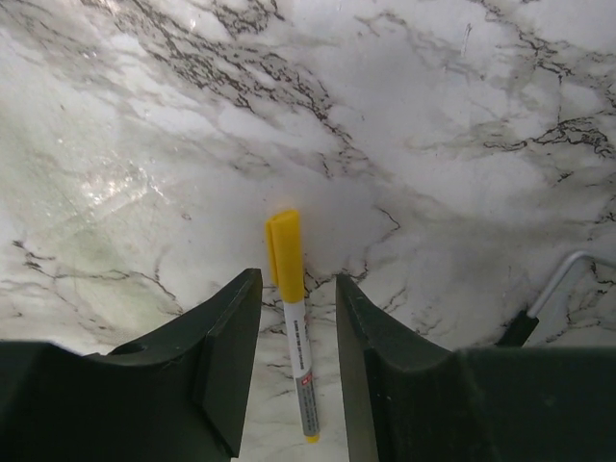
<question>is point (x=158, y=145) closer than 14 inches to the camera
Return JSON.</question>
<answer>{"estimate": true}</answer>
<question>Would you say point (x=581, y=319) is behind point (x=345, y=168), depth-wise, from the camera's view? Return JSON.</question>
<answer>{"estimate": true}</answer>
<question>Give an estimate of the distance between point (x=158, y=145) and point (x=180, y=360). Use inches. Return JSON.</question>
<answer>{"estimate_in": 3.9}</answer>
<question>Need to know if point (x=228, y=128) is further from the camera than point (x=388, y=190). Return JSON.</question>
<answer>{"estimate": false}</answer>
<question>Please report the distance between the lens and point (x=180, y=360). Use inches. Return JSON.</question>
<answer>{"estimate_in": 2.7}</answer>
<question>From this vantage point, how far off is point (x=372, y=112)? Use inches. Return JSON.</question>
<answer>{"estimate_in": 5.9}</answer>
